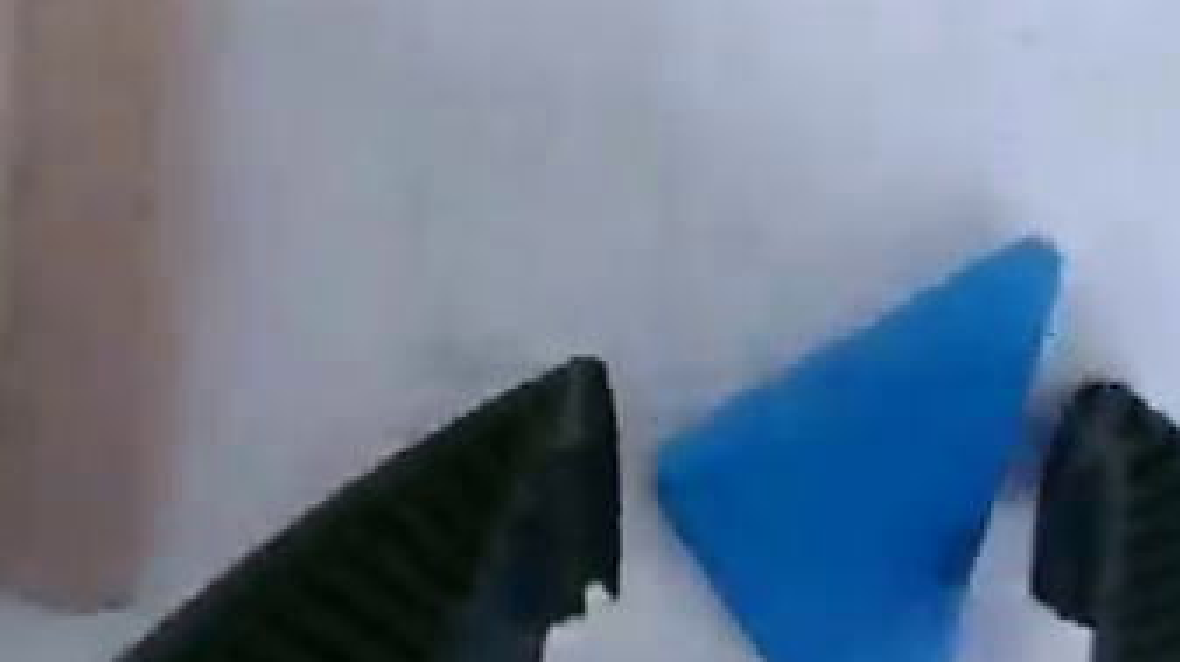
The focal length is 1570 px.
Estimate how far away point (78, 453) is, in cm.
12.2
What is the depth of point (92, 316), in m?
0.120
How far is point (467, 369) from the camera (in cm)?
12.2
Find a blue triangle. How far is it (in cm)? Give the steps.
Location: (870, 499)
Opposite edges: (671, 438), (983, 542)
Size in pixels = √((983 - 671)² + (542 - 438)²) = 329 px
Real size ≈ 2.4 cm
Distance = focal length · real size / size in pixels = 1570 · 2.4 / 329 = 11.5 cm
